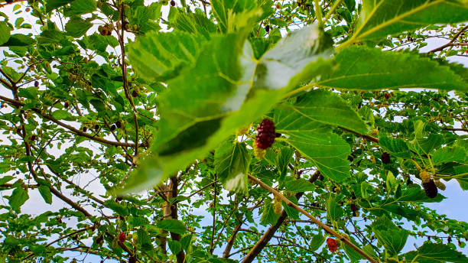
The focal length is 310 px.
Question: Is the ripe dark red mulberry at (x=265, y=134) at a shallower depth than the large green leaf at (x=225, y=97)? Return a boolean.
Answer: False

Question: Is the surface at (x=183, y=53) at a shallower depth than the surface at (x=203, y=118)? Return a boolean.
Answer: False

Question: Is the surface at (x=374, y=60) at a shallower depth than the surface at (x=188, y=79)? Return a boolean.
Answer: False

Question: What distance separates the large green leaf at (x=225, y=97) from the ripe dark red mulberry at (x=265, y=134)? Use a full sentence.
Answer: From the large green leaf at (x=225, y=97) to the ripe dark red mulberry at (x=265, y=134) it is 3.9 inches.

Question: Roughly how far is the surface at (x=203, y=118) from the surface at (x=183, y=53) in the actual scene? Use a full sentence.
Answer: The vector from the surface at (x=203, y=118) to the surface at (x=183, y=53) has a length of 2.3 inches.

